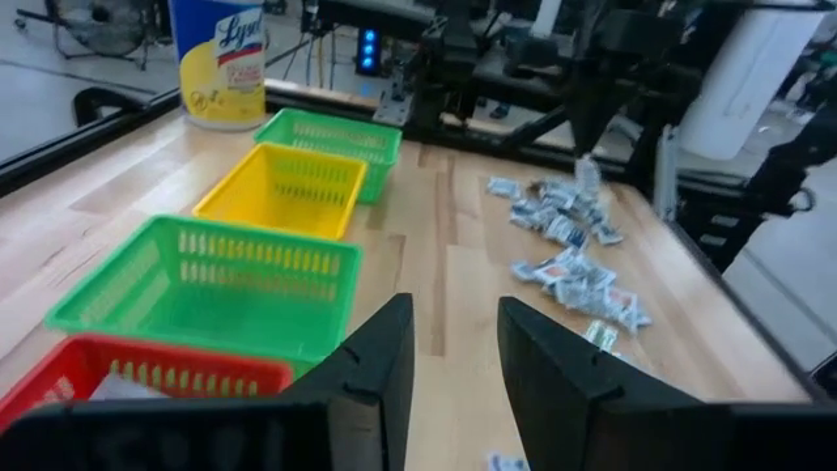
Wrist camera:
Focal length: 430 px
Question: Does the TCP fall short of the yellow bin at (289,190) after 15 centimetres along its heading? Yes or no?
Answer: Yes.

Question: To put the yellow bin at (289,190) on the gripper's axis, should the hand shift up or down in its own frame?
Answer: Down.

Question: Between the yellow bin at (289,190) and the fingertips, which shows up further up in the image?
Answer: The yellow bin at (289,190).

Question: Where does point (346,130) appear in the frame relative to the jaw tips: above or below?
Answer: Above.

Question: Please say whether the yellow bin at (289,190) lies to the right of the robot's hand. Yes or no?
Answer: No.

